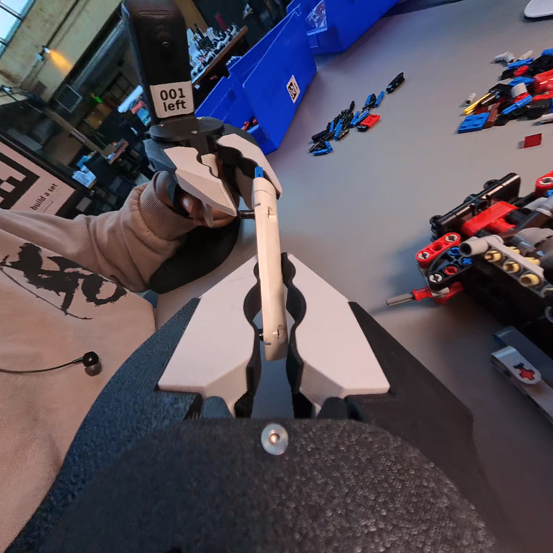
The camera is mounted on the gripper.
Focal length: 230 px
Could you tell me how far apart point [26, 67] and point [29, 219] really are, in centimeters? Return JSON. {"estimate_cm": 731.3}
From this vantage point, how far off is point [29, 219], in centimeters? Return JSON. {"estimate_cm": 30.0}
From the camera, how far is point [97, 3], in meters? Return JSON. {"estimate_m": 4.402}
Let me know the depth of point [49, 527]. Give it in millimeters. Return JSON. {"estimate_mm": 41}
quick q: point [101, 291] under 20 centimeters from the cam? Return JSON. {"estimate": false}
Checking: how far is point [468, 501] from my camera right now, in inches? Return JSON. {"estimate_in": 1.7}
